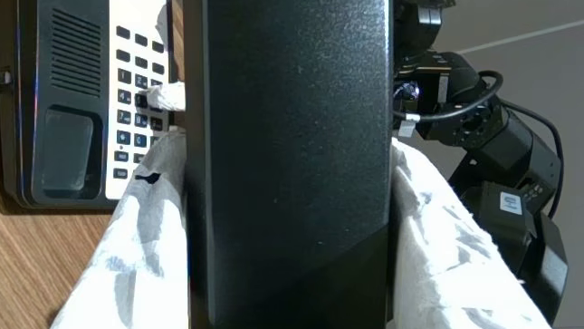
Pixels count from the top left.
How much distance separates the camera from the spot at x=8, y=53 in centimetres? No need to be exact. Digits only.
35
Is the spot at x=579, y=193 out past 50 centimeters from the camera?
Yes.
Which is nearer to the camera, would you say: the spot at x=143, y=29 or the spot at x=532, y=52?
spot at x=143, y=29
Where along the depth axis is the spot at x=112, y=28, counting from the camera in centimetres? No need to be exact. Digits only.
41
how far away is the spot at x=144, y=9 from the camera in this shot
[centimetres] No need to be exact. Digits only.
45
